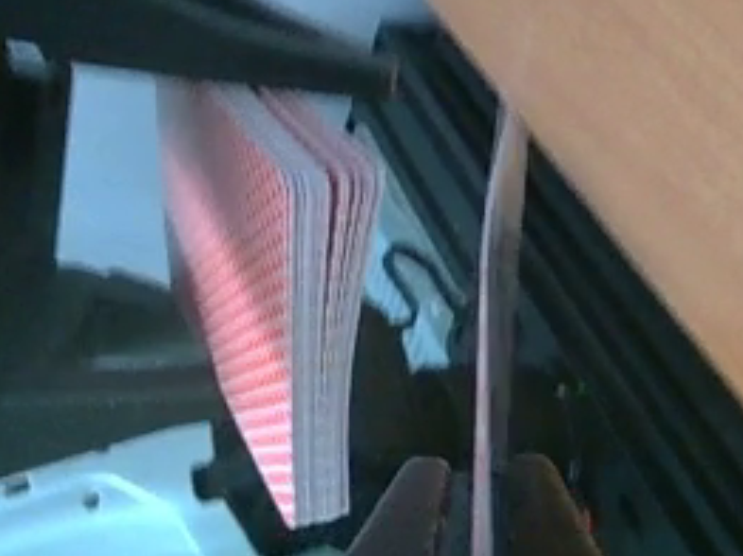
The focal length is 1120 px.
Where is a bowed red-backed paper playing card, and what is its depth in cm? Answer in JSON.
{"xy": [276, 188], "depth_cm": 17.4}
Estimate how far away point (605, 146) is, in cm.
45.8
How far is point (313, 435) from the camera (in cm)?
17.9
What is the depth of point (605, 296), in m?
0.467
